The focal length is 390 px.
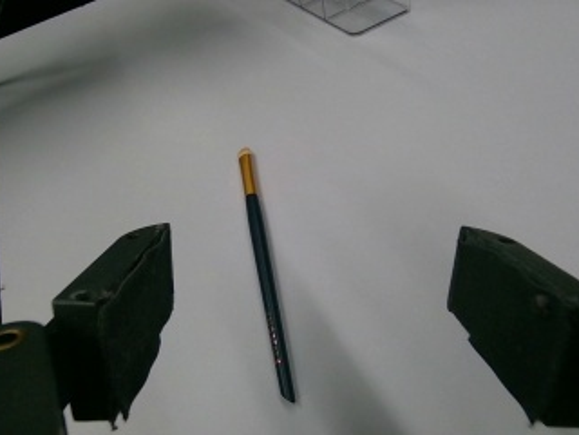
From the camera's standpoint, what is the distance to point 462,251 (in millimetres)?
94

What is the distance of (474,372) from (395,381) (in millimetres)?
29

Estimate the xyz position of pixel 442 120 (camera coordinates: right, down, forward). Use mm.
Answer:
(90, -57, 236)

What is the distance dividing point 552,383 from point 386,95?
0.222 m

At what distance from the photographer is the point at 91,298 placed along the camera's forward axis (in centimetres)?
6.7

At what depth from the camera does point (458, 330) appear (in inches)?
6.22

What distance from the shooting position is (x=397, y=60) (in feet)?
0.929

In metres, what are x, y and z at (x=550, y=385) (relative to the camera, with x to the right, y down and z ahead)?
(0.044, 0.029, 0.068)

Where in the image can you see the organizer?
(351, 15)

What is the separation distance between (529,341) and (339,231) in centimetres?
12.8

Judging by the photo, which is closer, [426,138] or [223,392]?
[223,392]

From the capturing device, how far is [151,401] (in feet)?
0.529

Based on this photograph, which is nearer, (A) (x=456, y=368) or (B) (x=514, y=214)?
(A) (x=456, y=368)

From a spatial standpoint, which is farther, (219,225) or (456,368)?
(219,225)

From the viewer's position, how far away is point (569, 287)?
70 mm

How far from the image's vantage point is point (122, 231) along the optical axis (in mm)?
227

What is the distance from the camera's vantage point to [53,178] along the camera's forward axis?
0.892ft

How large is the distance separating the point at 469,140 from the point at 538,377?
176mm
